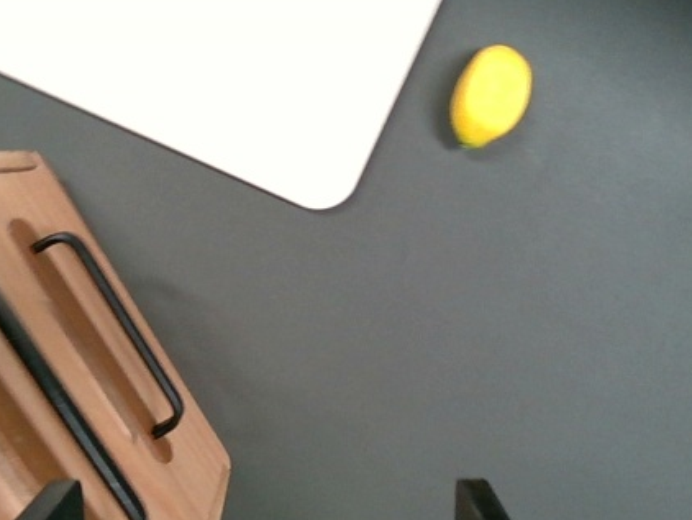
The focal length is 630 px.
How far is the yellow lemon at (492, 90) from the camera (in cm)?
50.9
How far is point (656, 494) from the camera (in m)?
0.63
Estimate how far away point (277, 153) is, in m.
0.56
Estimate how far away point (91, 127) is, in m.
0.55
